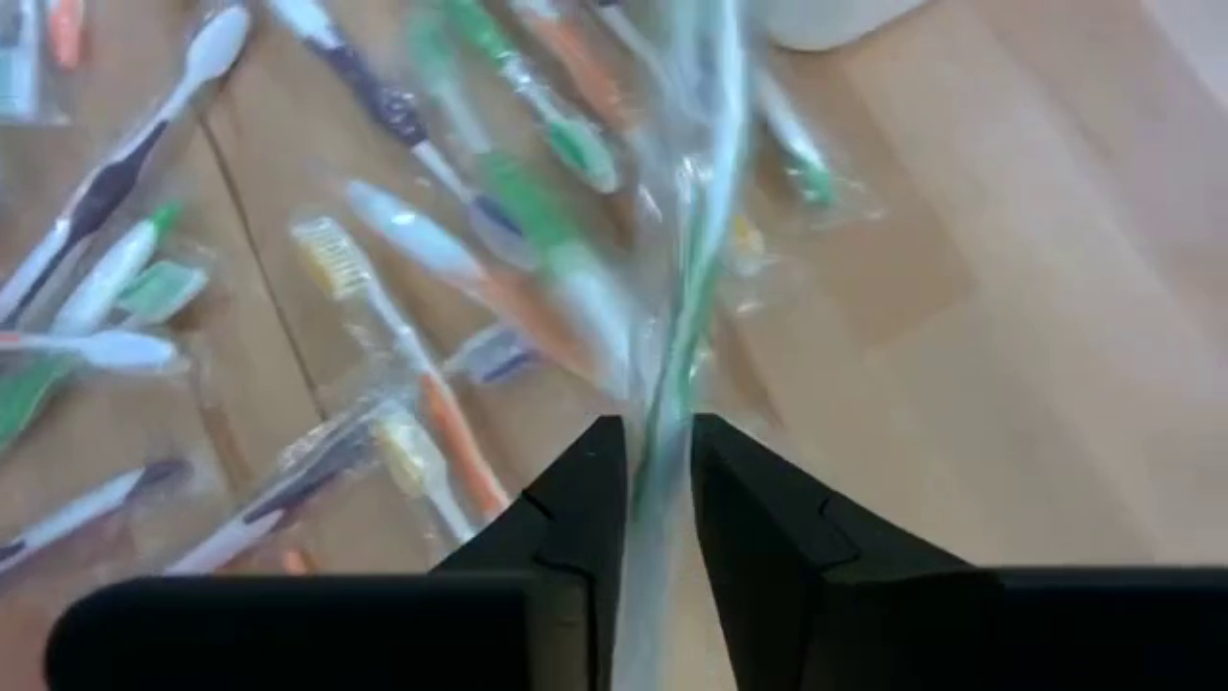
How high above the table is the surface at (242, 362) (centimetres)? 0.0
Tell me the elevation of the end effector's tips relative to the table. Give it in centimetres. 9.1
